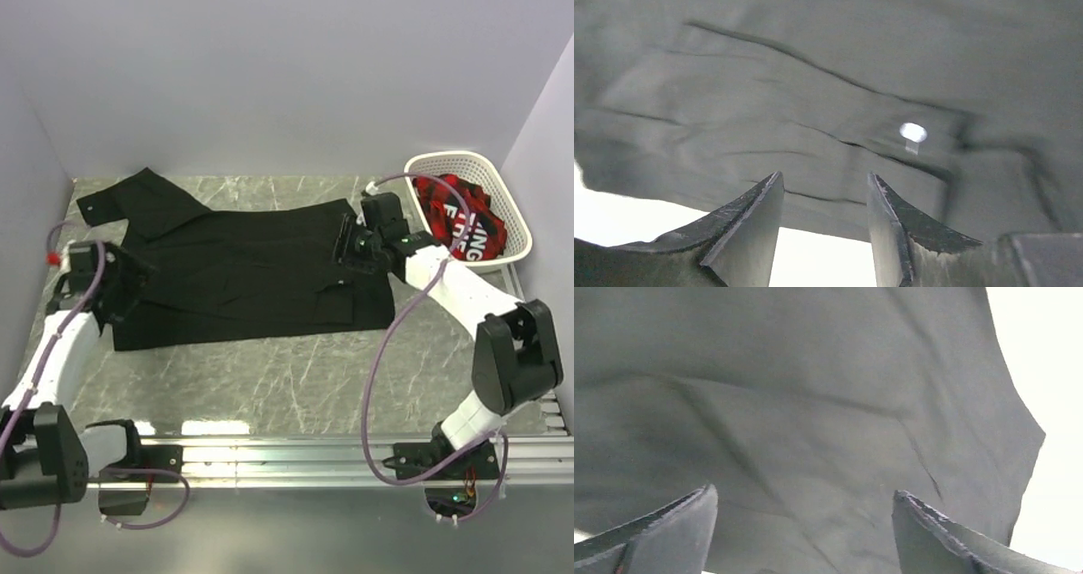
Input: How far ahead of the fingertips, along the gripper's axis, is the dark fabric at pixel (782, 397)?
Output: 0.121 m
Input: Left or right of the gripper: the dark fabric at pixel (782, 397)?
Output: Left
